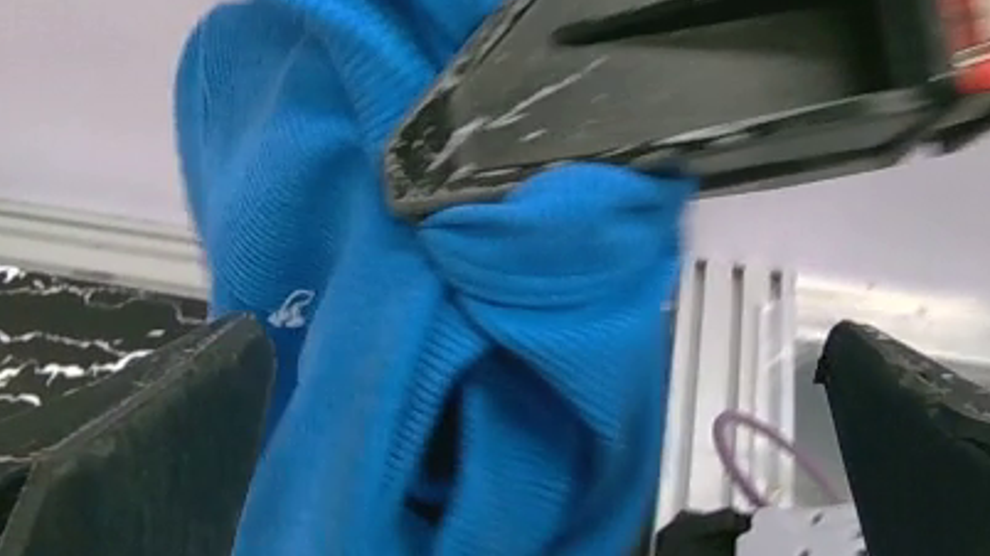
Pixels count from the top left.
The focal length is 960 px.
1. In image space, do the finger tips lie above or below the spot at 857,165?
below
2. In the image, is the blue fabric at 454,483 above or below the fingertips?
below
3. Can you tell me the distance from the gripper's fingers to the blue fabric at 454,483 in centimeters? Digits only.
2.8
